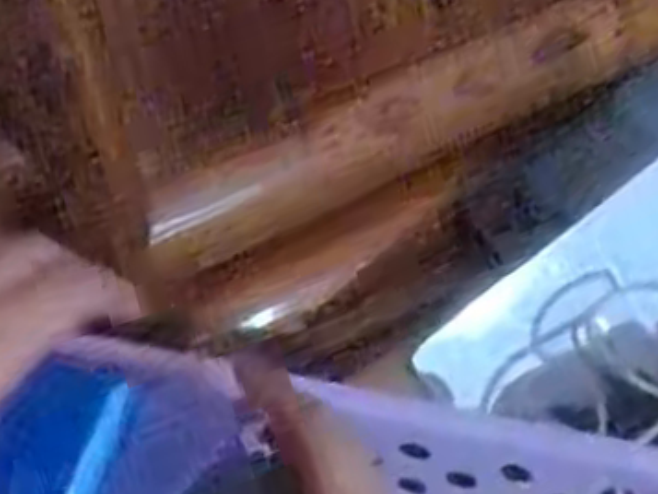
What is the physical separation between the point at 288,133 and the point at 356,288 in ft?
0.316

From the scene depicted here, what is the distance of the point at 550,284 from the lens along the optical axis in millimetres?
539

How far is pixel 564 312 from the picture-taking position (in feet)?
1.777

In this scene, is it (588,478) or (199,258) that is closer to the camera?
(588,478)

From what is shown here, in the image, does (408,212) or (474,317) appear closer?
(474,317)

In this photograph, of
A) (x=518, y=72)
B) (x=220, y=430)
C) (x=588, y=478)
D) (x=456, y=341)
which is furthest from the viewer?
(x=518, y=72)

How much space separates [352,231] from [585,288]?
0.120 m

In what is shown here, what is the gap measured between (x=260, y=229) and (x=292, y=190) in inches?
0.91

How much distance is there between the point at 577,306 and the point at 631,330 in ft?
0.086

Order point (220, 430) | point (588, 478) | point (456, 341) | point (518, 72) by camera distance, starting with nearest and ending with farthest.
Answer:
point (220, 430), point (588, 478), point (456, 341), point (518, 72)

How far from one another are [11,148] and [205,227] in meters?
0.098

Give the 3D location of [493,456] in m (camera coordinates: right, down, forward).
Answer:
(0.058, 0.074, 0.431)

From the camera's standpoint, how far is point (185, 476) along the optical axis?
37.9 centimetres

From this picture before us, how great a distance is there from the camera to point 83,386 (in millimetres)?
390

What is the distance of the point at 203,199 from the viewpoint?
54.3 centimetres

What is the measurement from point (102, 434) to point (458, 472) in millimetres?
133

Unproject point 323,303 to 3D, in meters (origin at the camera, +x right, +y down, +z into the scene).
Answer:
(-0.003, 0.028, 0.600)

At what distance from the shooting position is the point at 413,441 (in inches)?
17.03

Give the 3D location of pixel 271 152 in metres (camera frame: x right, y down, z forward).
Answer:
(-0.026, -0.044, 0.554)

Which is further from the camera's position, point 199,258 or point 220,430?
point 199,258

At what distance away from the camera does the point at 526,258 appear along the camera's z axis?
536mm

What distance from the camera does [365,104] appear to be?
0.569 meters

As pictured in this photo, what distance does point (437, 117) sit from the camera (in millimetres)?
589
